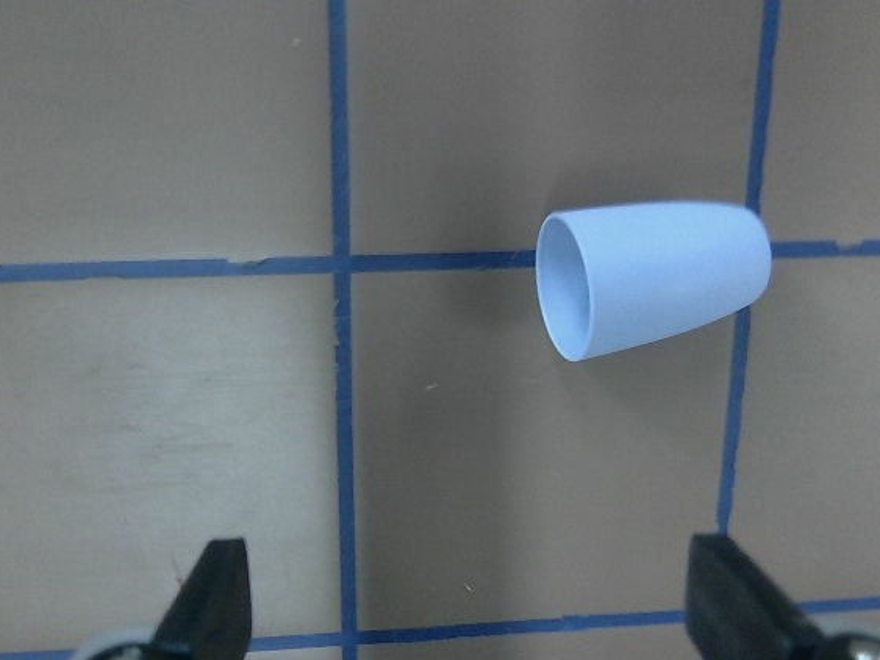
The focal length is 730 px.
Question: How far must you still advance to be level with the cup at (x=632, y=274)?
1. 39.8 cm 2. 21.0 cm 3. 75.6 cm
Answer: 2

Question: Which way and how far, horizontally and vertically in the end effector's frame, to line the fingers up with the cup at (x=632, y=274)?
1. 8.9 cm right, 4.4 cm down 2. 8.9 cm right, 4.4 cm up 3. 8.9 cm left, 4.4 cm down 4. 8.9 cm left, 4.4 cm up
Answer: 2

